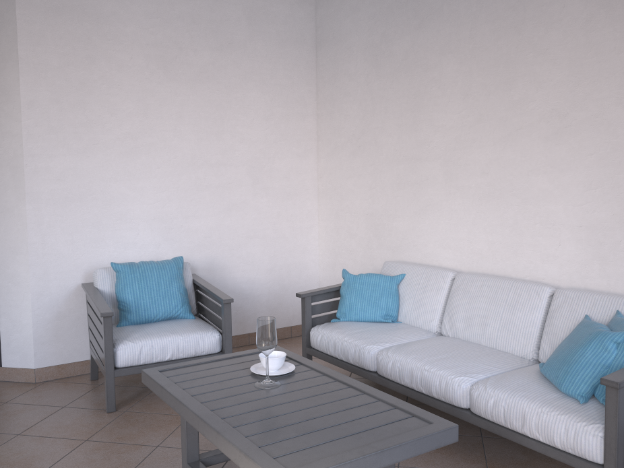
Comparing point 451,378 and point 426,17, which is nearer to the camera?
point 451,378

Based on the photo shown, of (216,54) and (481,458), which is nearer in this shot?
(481,458)

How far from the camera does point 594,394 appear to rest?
8.05 feet

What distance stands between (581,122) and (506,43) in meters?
0.69

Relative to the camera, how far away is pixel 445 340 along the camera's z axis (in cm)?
338

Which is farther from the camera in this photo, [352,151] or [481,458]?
[352,151]

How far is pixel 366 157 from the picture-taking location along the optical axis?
4.56 metres

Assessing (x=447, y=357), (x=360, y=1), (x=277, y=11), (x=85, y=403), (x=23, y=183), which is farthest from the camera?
(x=277, y=11)

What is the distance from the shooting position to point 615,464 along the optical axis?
217 cm

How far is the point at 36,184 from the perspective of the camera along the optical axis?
3.92 metres

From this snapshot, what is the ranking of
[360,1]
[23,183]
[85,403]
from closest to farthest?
1. [85,403]
2. [23,183]
3. [360,1]

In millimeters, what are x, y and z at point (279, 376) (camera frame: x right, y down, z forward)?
(-141, 625, 2630)

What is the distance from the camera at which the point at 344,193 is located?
4822 millimetres

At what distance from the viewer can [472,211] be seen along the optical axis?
3.72 m

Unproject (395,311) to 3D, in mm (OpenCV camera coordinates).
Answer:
(533, 496, 3835)

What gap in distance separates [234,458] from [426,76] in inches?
114

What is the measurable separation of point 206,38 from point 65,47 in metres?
1.03

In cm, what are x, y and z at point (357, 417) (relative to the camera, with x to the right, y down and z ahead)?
(16, 66, 215)

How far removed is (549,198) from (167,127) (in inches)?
105

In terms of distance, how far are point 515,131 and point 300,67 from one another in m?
2.15

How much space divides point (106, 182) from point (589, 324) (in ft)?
10.4

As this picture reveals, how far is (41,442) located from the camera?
308 cm

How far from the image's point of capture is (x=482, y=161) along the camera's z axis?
3.63 meters
